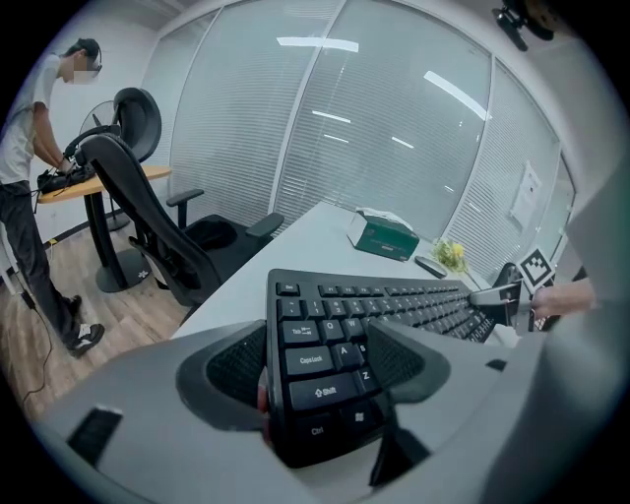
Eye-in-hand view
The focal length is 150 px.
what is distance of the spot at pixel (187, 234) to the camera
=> Approx. 65.5 cm.
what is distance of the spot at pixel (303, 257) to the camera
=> Approx. 24.3 cm.
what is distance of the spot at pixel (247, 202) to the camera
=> Approx. 89.3 cm.
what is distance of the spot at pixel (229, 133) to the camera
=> Approx. 70.7 cm.
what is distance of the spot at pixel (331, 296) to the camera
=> Approx. 11.5 cm.
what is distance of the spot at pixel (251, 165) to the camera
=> Approx. 78.8 cm.
